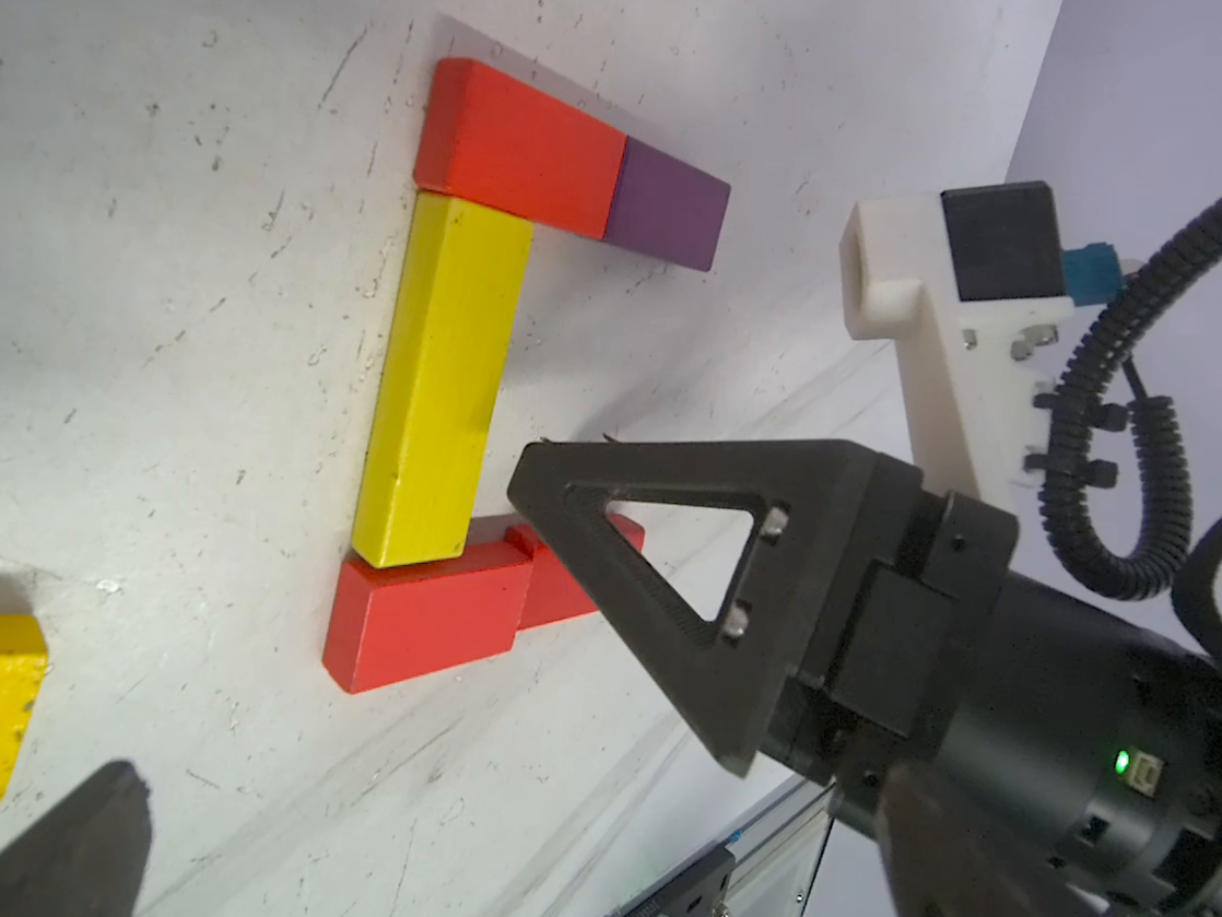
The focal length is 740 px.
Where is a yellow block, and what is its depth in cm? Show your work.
Position in the image: (463, 271)
Edge pixels: (405, 562), (476, 206)
Apparent span = sqrt((476 - 405)**2 + (562 - 206)**2) = 363 px
Actual span ~ 8.8 cm
Depth = focal length * actual span / apparent span = 740 * 8.8 / 363 = 17.9 cm
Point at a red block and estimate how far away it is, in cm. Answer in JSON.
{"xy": [426, 618], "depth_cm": 20.4}
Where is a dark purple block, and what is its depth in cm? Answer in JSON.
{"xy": [667, 198], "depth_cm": 23.0}
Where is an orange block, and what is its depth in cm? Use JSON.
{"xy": [514, 153], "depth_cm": 18.3}
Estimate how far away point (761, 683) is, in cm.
14.7
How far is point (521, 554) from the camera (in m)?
0.233
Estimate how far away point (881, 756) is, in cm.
14.3
